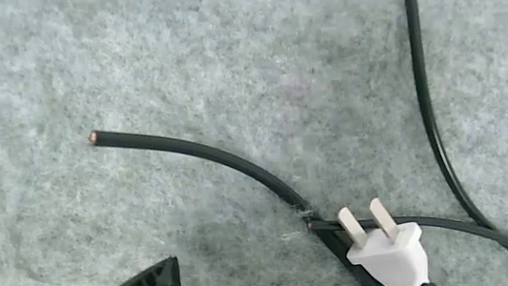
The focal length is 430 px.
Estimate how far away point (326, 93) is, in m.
0.165
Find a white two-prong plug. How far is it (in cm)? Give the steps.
Location: (391, 252)
Opposite edges: (365, 268), (420, 234)
Span in pixels = √((420 − 365)² + (268 − 234)²) = 65 px
Real span ≈ 2.2 cm
Depth = focal length × real span / span in pixels = 430 × 2.2 / 65 = 14.6 cm
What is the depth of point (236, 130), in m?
0.158
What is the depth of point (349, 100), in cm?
16.6
